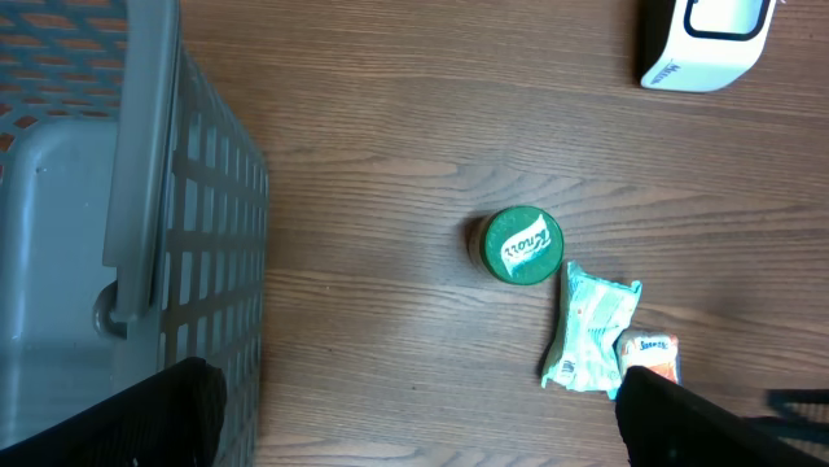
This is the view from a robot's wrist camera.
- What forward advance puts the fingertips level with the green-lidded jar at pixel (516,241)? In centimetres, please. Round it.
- Around 23 centimetres
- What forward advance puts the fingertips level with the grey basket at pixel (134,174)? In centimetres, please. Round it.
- Around 7 centimetres
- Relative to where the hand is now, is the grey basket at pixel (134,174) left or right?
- Left
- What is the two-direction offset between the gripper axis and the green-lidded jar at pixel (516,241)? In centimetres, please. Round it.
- 8 centimetres to the right, 8 centimetres down
